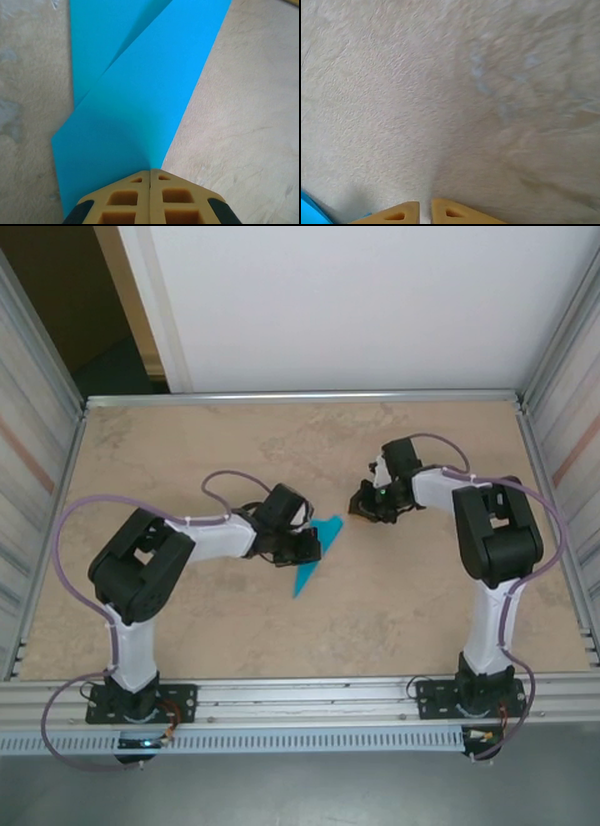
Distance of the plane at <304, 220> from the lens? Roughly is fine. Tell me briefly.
About 6 inches.

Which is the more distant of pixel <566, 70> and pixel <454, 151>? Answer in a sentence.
The farther one is pixel <454, 151>.

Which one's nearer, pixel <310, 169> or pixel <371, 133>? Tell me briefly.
Closer: pixel <371, 133>

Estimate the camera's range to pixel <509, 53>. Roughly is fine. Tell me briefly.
Maybe 3 inches.

